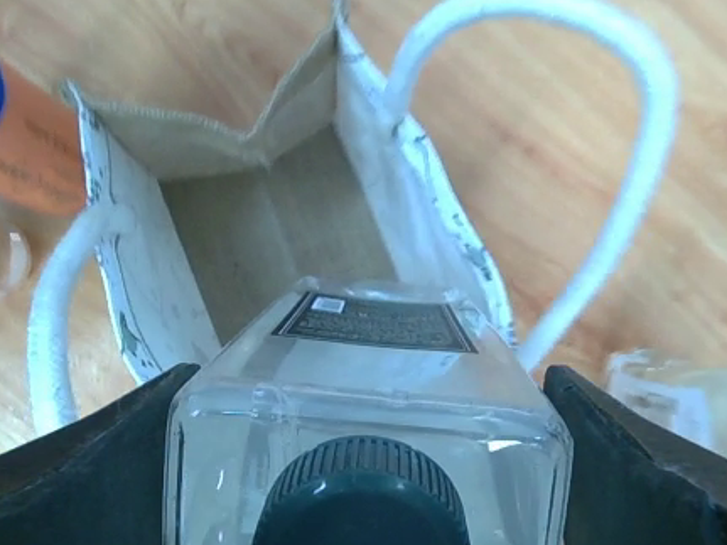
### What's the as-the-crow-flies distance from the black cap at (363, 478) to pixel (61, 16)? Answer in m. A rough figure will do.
Around 0.41 m

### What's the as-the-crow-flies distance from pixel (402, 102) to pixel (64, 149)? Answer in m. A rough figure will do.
Around 0.17 m

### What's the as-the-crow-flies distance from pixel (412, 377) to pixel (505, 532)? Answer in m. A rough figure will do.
Around 0.03 m

